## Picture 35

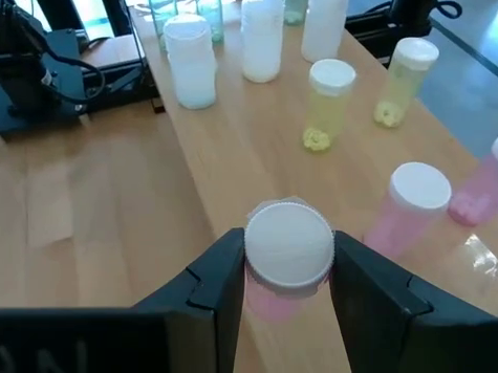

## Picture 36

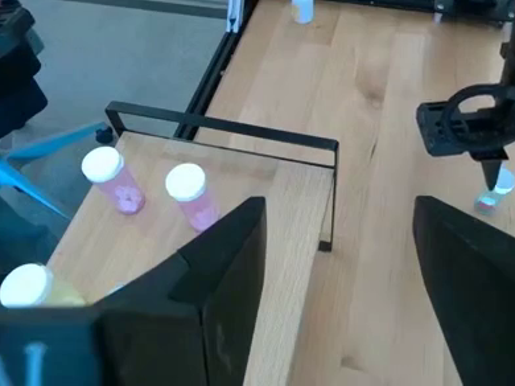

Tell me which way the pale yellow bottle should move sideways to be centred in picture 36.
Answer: right
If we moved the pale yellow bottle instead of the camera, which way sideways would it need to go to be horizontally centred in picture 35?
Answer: left
